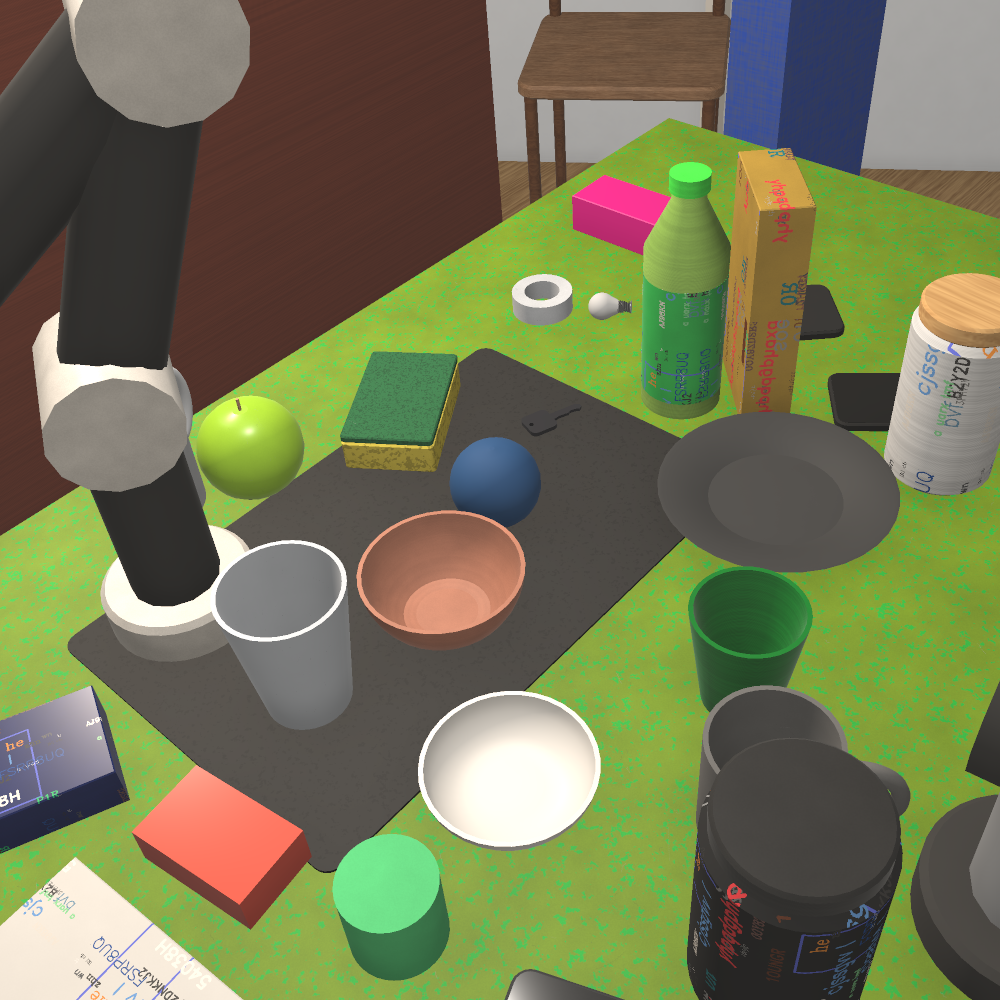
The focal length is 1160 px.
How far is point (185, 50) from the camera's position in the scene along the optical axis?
54.5 centimetres

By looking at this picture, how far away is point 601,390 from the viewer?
38.45 inches

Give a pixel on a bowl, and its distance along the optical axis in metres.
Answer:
(442,579), 0.821 metres

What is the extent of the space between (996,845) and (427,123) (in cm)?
115.3

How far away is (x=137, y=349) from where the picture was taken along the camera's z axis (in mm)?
650

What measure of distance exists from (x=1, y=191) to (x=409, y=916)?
0.417 m

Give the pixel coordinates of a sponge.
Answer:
[401, 411]

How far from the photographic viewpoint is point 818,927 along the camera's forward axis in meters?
0.489

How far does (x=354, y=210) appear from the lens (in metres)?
1.431

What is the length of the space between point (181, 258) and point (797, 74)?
1.373 metres

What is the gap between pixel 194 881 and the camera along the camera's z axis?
649 millimetres

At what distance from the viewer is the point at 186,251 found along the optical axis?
4.166ft

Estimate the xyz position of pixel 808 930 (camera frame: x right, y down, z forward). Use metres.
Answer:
(0.130, 0.181, 0.490)

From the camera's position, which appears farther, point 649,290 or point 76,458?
point 649,290

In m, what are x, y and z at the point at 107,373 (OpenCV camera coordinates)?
(-0.217, -0.070, 0.644)

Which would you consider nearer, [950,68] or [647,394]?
[647,394]

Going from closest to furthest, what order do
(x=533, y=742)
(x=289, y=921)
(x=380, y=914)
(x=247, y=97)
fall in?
(x=380, y=914), (x=289, y=921), (x=533, y=742), (x=247, y=97)

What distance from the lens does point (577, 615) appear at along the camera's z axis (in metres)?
0.794

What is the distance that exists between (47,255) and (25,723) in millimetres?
590
